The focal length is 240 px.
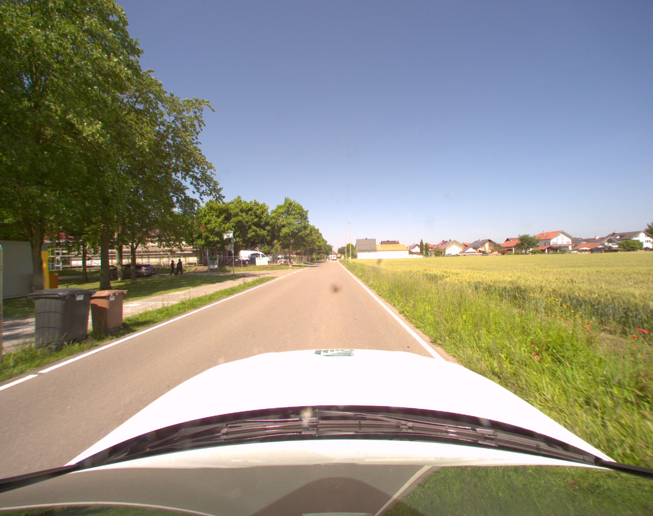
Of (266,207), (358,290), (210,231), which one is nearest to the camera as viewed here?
(358,290)

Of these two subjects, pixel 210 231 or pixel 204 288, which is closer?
pixel 204 288

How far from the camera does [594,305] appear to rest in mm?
4517

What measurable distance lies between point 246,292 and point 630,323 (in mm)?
11094

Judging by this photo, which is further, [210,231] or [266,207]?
[266,207]

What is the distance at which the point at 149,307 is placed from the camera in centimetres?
798

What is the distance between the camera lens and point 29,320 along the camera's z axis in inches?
251

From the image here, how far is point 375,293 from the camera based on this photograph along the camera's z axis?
1009 cm

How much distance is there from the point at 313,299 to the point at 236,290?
14.4 feet

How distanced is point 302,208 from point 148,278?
71.7 feet

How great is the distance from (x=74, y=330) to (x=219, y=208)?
96.5 ft

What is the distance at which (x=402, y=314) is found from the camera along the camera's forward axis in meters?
6.34

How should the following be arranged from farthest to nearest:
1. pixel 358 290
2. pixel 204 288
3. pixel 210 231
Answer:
pixel 210 231 > pixel 204 288 > pixel 358 290

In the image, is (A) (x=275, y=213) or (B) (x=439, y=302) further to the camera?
(A) (x=275, y=213)

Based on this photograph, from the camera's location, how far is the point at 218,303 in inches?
326

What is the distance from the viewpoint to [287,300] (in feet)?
28.5

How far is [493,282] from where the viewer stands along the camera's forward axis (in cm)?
719

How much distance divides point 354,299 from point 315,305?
170cm

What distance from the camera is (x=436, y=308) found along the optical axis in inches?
203

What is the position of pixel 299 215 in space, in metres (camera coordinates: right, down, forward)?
(-4.77, -6.16, 37.04)

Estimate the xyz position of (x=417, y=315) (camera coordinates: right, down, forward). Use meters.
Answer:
(2.03, 1.37, 5.75)

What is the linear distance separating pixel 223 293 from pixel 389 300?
22.1 ft

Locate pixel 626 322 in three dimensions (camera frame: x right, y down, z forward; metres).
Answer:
(4.87, 1.07, 4.02)
